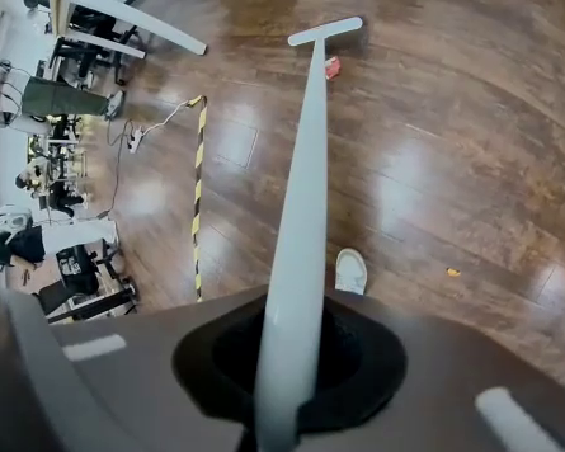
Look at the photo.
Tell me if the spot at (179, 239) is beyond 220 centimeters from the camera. nope
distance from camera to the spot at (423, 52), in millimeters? about 339 millimeters
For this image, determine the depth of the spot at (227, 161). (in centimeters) about 78.2 centimeters
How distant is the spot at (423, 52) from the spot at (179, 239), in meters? about 1.424 meters
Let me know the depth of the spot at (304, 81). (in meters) about 0.543 meters
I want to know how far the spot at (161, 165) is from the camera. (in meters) about 1.045 meters
